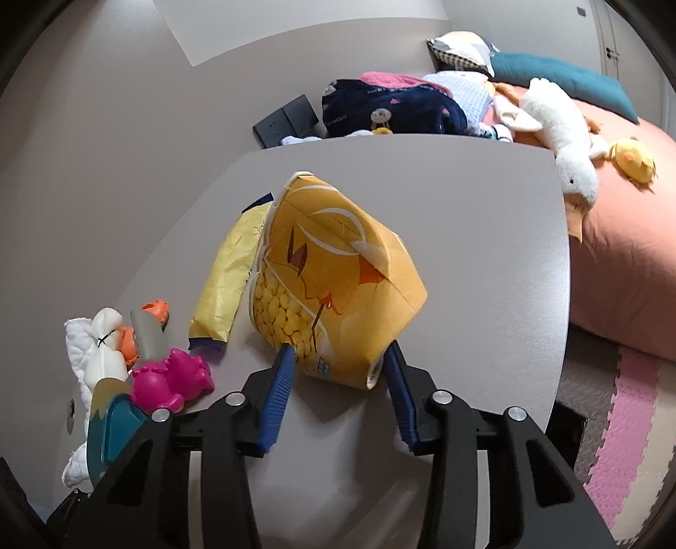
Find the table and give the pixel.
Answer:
(485,253)

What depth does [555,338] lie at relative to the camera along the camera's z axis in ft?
0.315

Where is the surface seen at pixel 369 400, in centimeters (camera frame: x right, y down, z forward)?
(1.4, 5.6, 11.7)

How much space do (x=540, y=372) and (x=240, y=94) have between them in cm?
56.9

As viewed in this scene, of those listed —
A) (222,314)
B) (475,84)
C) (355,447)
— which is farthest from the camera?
(475,84)

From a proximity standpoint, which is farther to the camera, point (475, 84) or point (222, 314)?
point (475, 84)

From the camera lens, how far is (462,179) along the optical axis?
0.184 m

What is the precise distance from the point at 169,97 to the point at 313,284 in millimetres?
435

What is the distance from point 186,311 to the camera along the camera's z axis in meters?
0.210

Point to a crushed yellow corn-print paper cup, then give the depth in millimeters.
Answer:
(330, 278), 107 millimeters

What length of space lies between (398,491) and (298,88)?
678 mm

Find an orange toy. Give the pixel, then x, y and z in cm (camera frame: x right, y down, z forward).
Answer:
(154, 310), at (-17.3, 2.4, 19.6)

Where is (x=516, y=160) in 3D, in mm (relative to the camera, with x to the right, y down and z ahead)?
(162, -114, 177)

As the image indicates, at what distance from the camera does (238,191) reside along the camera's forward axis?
322mm

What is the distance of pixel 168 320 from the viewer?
8.46 inches

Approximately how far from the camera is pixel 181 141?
32.3cm

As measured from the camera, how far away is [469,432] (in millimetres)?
58

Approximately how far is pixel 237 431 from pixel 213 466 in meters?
0.017

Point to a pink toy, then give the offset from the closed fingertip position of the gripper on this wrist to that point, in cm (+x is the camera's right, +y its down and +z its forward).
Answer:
(168, 380), offset (-10.9, 2.4, 0.1)

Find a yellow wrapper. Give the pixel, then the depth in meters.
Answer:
(230, 278), 0.181 meters

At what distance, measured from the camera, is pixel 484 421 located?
6.7cm

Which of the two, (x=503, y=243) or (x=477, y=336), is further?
(x=503, y=243)
